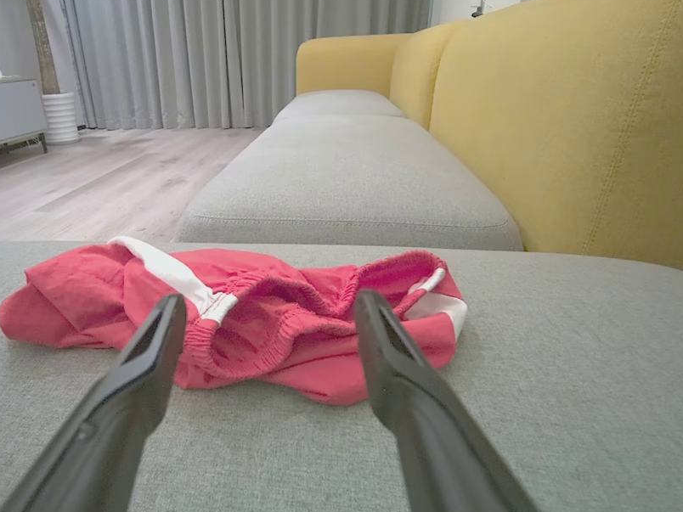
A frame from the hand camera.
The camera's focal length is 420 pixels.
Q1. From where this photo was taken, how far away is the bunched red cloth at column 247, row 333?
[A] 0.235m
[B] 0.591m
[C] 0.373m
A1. [A]

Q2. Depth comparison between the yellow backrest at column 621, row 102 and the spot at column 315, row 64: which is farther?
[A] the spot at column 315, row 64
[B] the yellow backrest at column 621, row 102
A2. [A]

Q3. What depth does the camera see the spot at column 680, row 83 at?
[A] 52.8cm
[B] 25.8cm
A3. [A]

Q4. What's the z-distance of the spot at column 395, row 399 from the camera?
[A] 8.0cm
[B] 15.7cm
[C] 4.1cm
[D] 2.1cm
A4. [A]

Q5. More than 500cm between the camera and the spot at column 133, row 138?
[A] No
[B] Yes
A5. [A]

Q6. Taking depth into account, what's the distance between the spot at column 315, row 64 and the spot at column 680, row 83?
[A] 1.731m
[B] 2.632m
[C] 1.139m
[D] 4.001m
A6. [B]

